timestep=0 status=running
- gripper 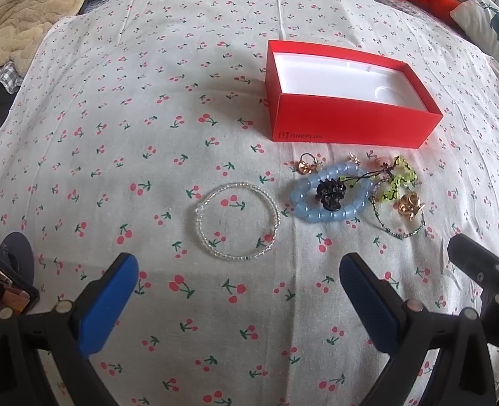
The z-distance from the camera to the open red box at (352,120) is 0.187 metres.
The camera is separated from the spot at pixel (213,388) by 0.123 metres.
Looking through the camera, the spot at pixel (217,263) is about 0.163 metres away.
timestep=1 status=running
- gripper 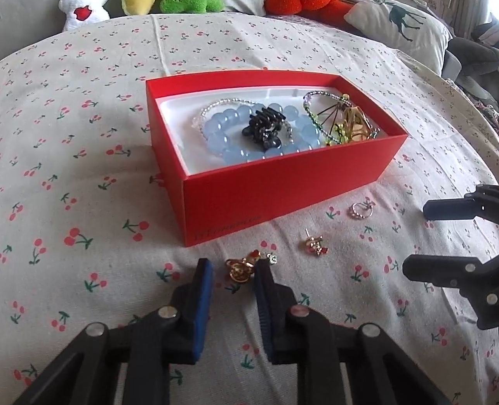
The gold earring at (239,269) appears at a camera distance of 0.123 metres.
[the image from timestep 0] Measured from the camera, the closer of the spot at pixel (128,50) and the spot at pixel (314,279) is the spot at pixel (314,279).
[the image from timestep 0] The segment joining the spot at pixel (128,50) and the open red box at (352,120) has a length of 0.341 metres.
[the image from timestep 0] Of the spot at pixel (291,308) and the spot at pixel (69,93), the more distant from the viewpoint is the spot at pixel (69,93).
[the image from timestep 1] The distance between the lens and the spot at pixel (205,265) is 0.108 metres.
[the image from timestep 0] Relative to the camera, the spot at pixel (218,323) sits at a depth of 0.143 metres.
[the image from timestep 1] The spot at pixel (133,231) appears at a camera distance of 0.121 metres.
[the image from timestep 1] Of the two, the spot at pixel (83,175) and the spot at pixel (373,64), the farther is the spot at pixel (373,64).
